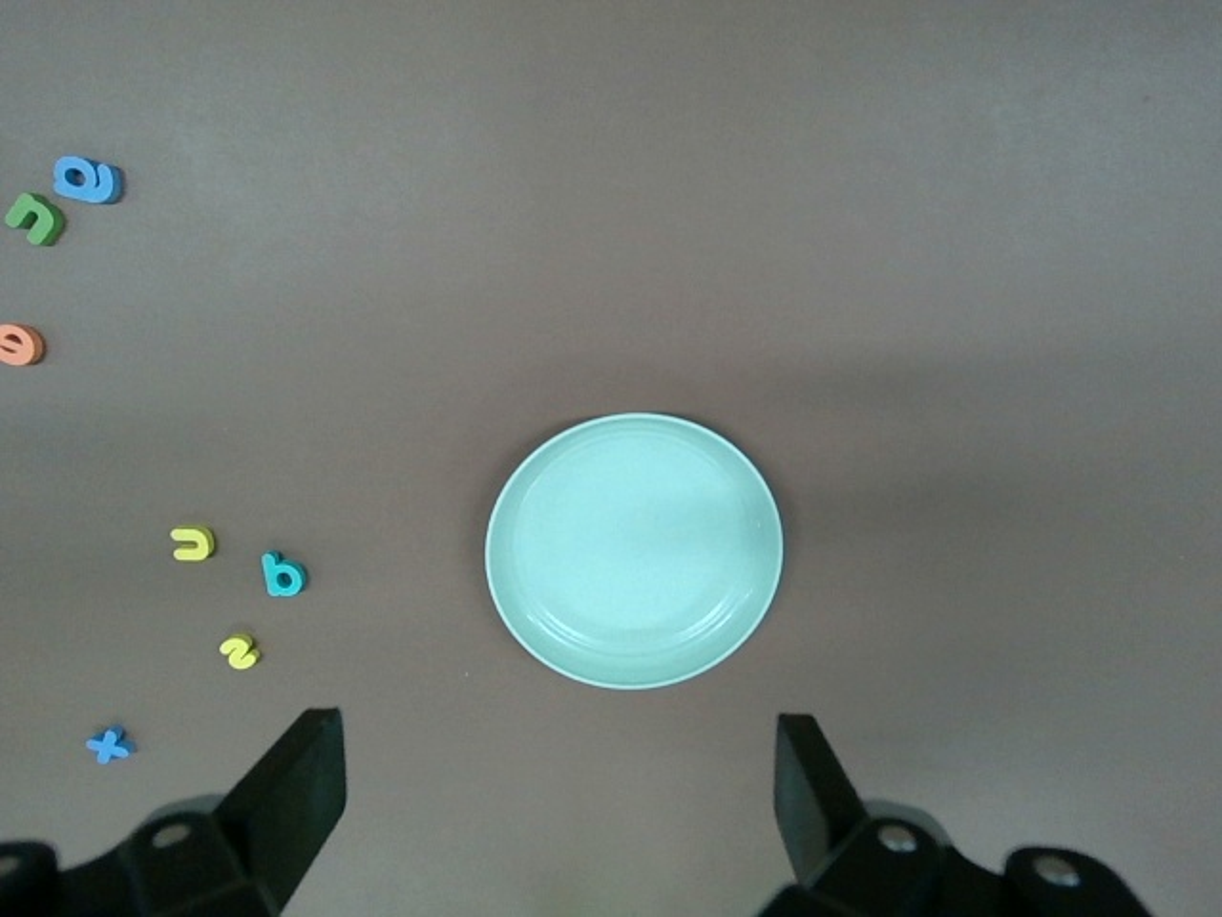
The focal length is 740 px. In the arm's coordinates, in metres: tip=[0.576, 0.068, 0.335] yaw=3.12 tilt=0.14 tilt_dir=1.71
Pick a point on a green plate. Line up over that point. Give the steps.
Green plate: pixel (632, 551)
Going straight down, the gripper lands at: (582, 430)
Error right in the image ≈ 0.033 m
Error up in the image ≈ -0.089 m
Image right, in the arm's axes = (cos(yaw), sin(yaw)) = (cos(3.12), sin(3.12)) = (-1.000, 0.022)
Image up, in the arm's axes = (-sin(yaw), cos(yaw)) = (-0.022, -1.000)
Move = error right × image right + error up × image up = 0.033 × (-1.000, 0.022) + (-0.089) × (-0.022, -1.000) = (-0.031, 0.090) m
Goal = tip + move = (0.576, 0.068) + (-0.031, 0.090) = (0.545, 0.158) m
Length of the move = √((-0.031)² + 0.090²) = 0.095 m
Lined up before the move (within 0.02 m)? 0.095 ≥ 0.02, so no
